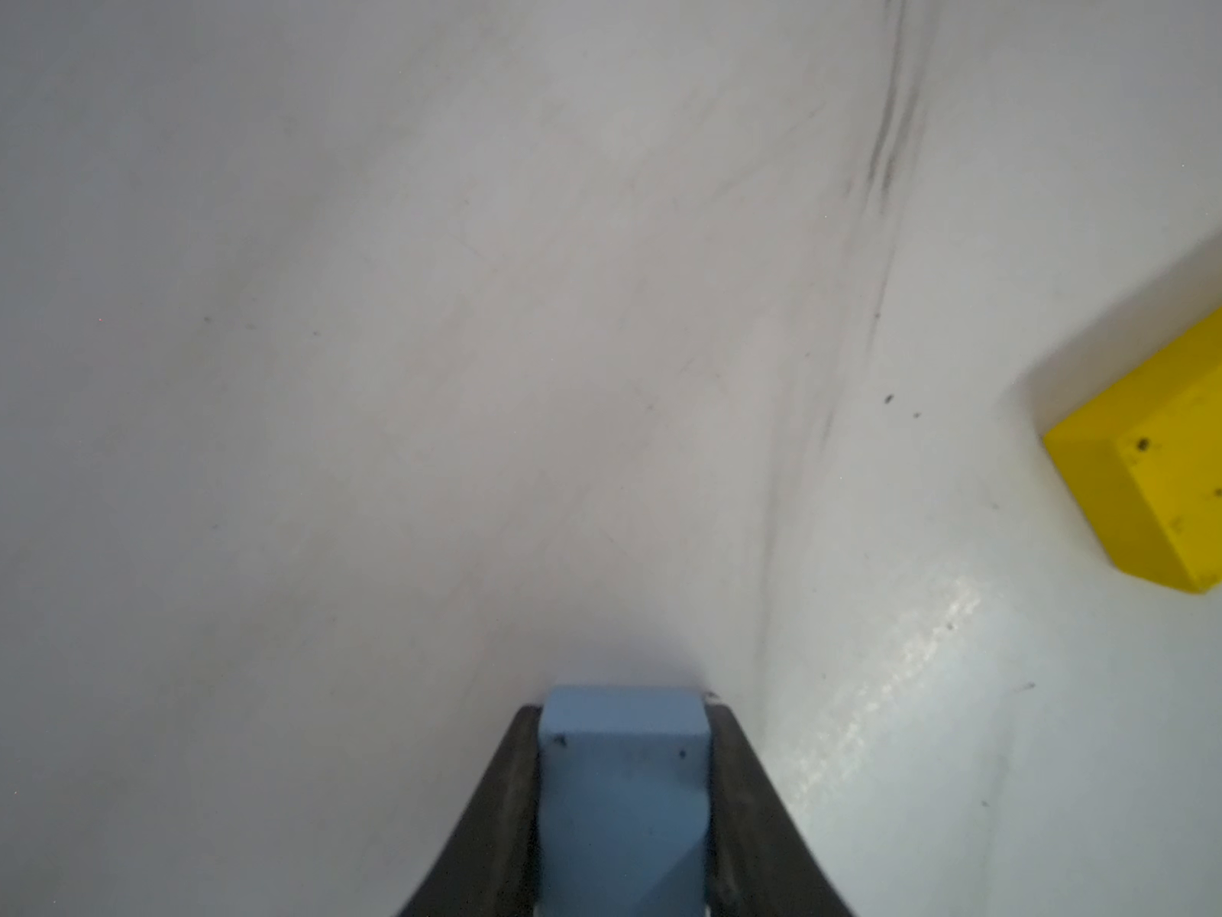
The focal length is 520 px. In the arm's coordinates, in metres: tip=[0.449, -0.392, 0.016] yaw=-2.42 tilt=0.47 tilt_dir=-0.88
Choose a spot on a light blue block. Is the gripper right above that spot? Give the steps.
Light blue block: at (625, 802)
Where the gripper would land: (625, 738)
Offset right in the picture: about -0.001 m
Offset up in the picture: about -0.002 m
Picture right, in the arm's axes = (cos(yaw), sin(yaw)) = (cos(-2.42), sin(-2.42)) = (-0.751, -0.661)
Picture up, in the arm's axes = (-sin(yaw), cos(yaw)) = (0.661, -0.751)
Move = offset right * picture right + offset up * picture up = -0.001 * (-0.751, -0.661) + (-0.002) * (0.661, -0.751) = (-0.001, 0.002) m
Goal = tip + move = (0.449, -0.392) + (-0.001, 0.002) = (0.448, -0.390) m
Distance to move = sqrt((-0.001)^2 + 0.002^2) = 0.002 m
Lined up (within 0.02 m)? 0.002 < 0.02, so yes
